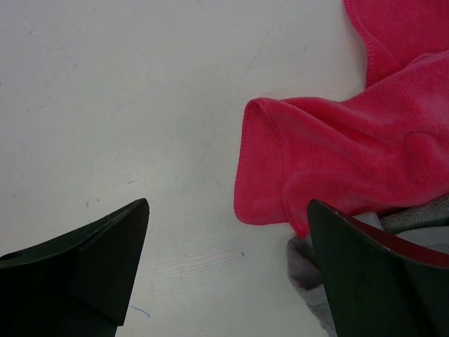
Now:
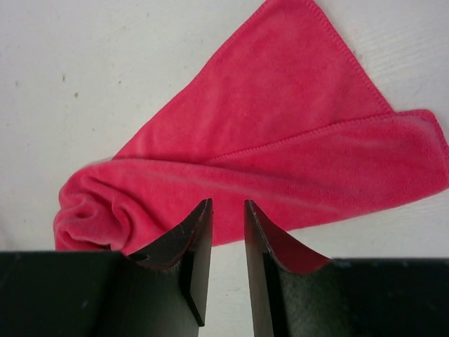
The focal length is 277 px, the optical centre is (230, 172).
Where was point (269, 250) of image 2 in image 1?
on the gripper
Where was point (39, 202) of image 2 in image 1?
out of view
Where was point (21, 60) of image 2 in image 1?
out of view
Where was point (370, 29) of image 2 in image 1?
out of view
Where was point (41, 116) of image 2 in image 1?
out of view
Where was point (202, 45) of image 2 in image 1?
out of view
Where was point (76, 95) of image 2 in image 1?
out of view
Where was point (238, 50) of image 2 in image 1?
out of view
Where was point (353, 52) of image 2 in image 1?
out of view
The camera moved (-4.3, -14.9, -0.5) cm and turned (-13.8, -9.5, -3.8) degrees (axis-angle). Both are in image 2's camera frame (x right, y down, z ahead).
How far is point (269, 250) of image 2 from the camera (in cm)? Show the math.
In image 1: it moves with the camera, so can't triangulate
Estimated depth ~ 8.0 cm
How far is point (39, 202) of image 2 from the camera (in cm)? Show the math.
In image 1: out of view, so can't triangulate
Estimated depth ~ 41.6 cm
